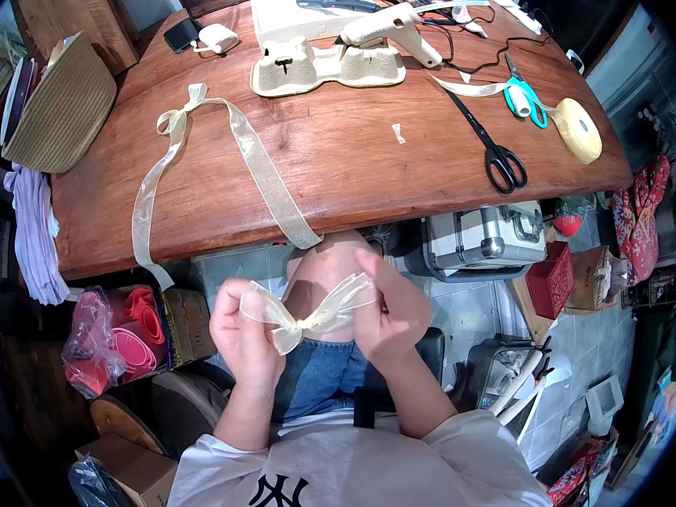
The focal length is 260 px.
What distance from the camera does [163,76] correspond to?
326mm

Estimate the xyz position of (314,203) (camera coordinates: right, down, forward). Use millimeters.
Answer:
(-24, -53, 272)

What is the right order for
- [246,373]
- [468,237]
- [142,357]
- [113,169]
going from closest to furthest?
1. [246,373]
2. [113,169]
3. [468,237]
4. [142,357]

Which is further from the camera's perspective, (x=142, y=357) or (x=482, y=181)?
(x=142, y=357)

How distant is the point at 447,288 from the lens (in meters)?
1.022

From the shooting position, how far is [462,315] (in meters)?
1.002

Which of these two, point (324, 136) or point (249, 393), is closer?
point (249, 393)

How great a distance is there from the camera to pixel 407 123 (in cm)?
28.6

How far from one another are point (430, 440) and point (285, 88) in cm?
51.7

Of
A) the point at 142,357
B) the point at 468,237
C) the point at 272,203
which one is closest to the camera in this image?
the point at 272,203

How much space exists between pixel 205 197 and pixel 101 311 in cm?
76.4

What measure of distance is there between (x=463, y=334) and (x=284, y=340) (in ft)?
3.259

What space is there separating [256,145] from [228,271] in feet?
2.773

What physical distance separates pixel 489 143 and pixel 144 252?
0.476m

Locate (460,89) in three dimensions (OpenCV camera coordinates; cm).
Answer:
(18.4, -23.4, 29.5)

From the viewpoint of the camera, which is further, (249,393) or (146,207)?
(146,207)

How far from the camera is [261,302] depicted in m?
0.193

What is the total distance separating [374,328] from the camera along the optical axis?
8.43 inches

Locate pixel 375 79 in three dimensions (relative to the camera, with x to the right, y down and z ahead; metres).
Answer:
(0.053, -0.228, 0.287)

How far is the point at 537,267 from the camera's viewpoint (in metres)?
0.749

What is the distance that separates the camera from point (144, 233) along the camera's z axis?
0.890ft

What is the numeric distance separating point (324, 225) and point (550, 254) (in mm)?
920

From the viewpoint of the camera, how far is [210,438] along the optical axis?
0.923 ft
